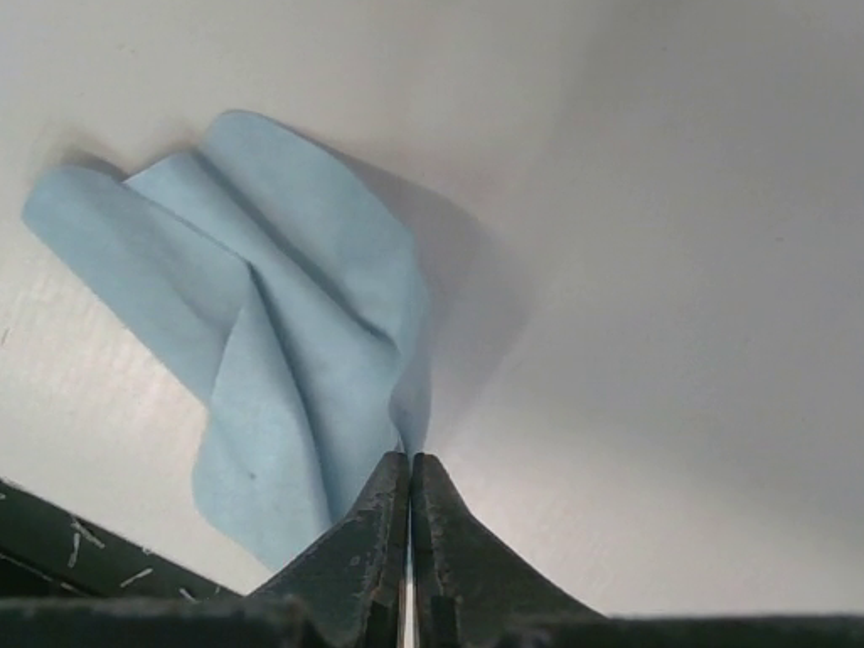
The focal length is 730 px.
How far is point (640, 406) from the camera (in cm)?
20.1
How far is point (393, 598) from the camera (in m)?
0.078
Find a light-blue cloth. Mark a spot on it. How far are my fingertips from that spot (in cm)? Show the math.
Where the fingertips would meet: at (408, 466), depth ≈ 14.9 cm
Light-blue cloth: at (270, 340), depth ≈ 19.0 cm
Forward = object depth - fingertip depth = 19.0 - 14.9 = 4.1 cm
Right of the fingertips ≈ -3.7 cm
Down from the fingertips ≈ -2.8 cm
Total distance = √(forward² + right² + down²) = √(4.1² + (-3.7)² + (-2.8)²) = 6.2 cm
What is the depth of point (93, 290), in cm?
19.0
